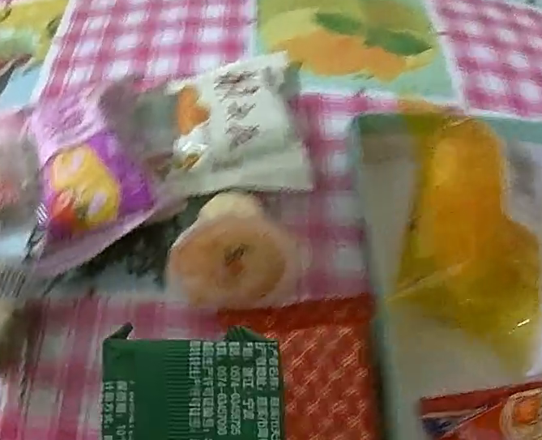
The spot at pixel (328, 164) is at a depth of 24.4 centimeters.
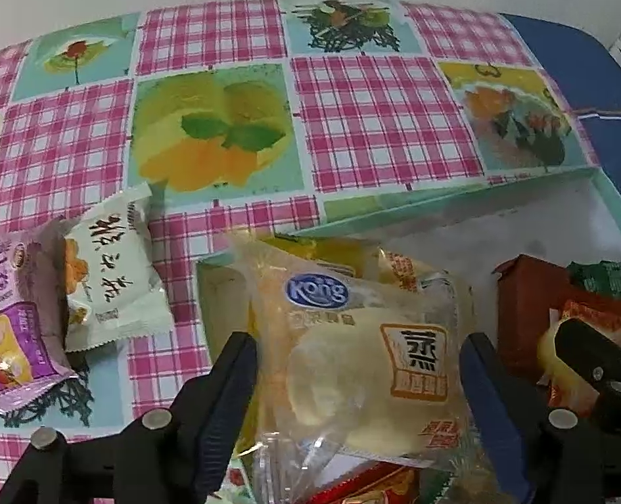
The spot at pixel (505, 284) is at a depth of 21.7 centimeters.
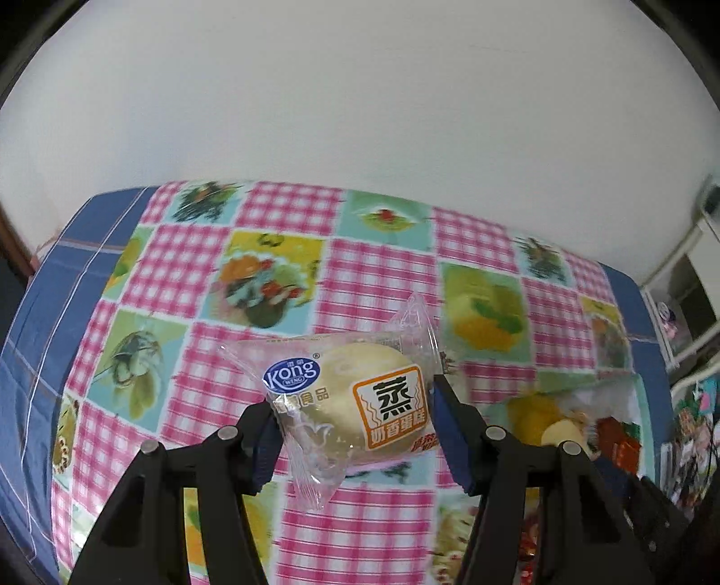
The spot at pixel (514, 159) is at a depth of 28.4 centimeters.
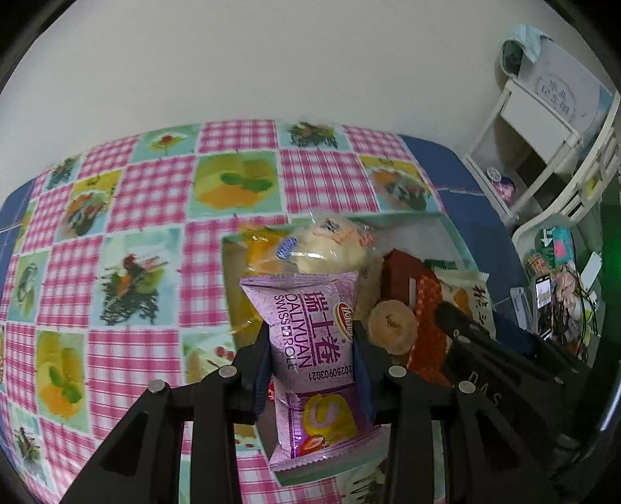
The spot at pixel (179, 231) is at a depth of 24.6 centimeters.
